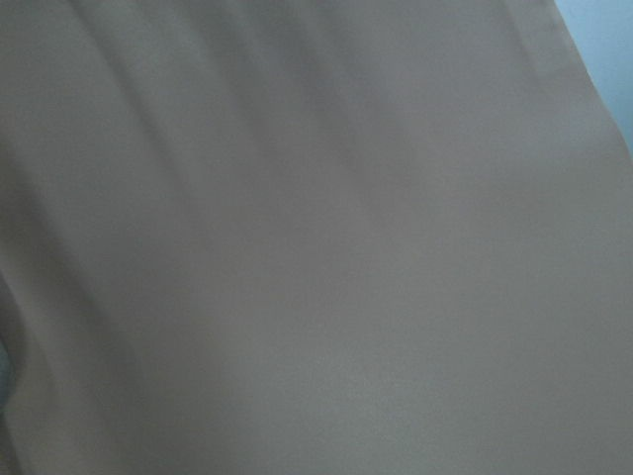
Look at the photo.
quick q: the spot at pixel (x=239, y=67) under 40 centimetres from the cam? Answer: yes
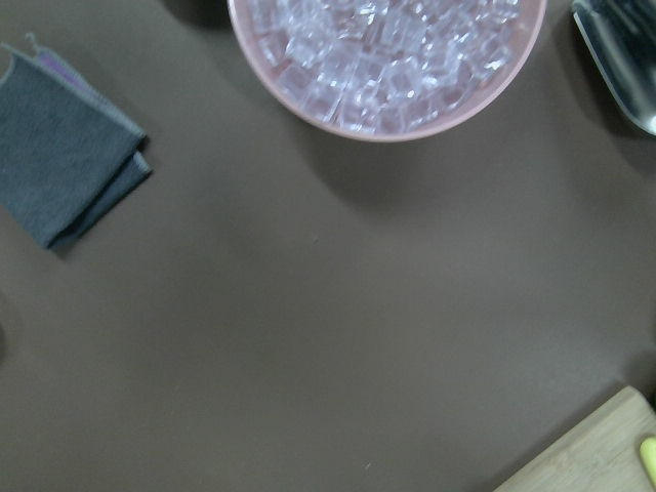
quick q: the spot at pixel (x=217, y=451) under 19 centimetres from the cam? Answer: no
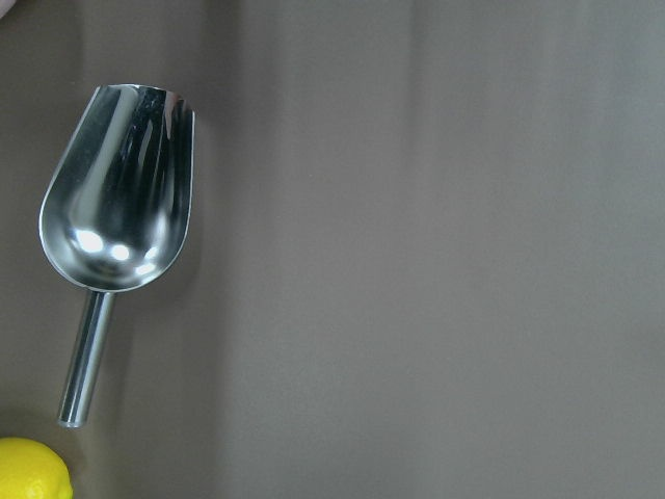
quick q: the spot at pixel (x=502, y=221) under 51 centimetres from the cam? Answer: yes
